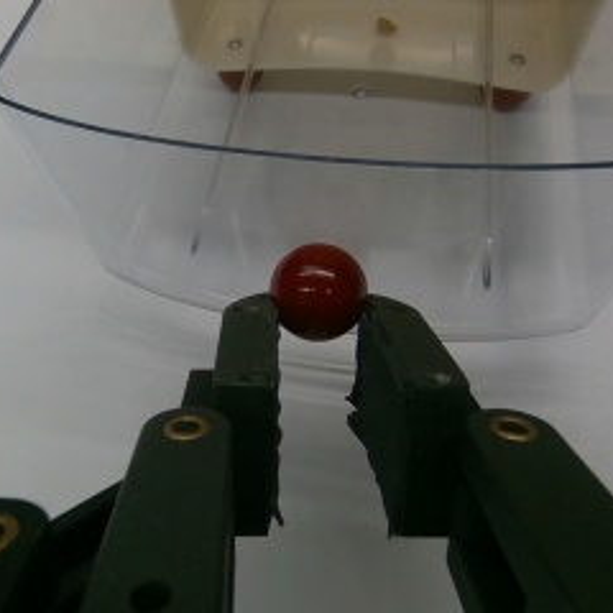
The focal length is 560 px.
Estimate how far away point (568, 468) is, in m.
0.061
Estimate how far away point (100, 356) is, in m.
0.155
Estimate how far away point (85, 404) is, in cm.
14.8
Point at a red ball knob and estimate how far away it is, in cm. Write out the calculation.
Position in the image: (320, 282)
Edge pixels: (319, 243), (319, 338)
Apparent span = 338 - 243 = 95 px
Real span ≈ 1.7 cm
Distance from the camera = focal length * real span / apparent span = 560 * 1.7 / 95 = 10.0 cm
